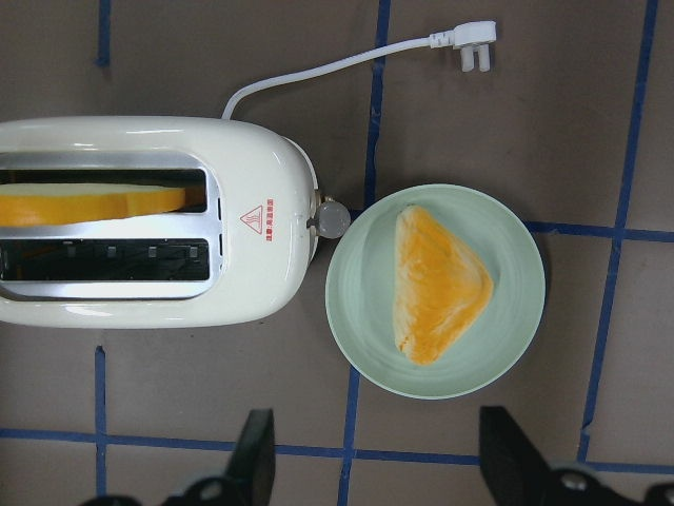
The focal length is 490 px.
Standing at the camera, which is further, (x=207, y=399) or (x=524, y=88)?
(x=207, y=399)

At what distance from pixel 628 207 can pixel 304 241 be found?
0.327 metres

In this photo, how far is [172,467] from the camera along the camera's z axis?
48.0cm

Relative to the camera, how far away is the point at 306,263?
0.311 meters

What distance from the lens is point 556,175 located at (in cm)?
44.6

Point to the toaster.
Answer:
(149,220)

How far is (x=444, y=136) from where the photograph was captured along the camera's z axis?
440 mm

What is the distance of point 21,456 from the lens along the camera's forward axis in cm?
47.7

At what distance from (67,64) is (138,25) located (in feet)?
0.235

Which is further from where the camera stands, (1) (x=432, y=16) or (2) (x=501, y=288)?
(2) (x=501, y=288)

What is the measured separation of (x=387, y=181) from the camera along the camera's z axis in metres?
0.445

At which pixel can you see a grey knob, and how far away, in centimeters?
(334, 216), 31.3 centimeters

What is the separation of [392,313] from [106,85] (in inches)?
12.87

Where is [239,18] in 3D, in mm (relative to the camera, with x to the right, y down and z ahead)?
(-86, -204, 423)

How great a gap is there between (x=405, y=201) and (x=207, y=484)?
35.0cm

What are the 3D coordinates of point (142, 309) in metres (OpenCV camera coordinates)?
(-0.120, 0.034, 0.299)

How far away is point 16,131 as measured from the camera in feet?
0.904

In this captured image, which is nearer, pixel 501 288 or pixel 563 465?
pixel 501 288

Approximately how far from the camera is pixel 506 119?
1.437 ft
